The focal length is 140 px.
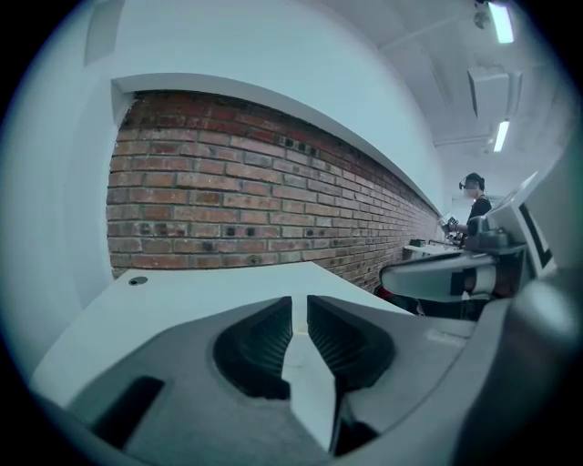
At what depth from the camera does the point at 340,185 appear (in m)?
0.753

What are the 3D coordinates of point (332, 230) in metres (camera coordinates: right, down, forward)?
(0.223, -0.012, 0.766)

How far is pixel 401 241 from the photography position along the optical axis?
1.346 m

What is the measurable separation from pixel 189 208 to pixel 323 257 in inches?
26.70

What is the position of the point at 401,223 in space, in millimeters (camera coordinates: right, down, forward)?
(1176, -102, 1284)

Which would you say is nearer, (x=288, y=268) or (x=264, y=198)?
(x=264, y=198)

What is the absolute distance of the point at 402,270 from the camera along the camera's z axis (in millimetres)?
100

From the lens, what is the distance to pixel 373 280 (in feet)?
3.622

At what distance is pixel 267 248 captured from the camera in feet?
1.932

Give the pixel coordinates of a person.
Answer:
[473, 196]

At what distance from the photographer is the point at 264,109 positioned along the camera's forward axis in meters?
0.483

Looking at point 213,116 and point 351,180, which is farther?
point 351,180

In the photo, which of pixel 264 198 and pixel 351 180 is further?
pixel 351 180

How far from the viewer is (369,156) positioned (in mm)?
786

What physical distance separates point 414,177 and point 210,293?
1833 mm

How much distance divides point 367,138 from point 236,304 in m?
0.960

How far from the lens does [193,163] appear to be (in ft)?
1.326

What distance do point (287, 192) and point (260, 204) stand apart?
0.133 metres
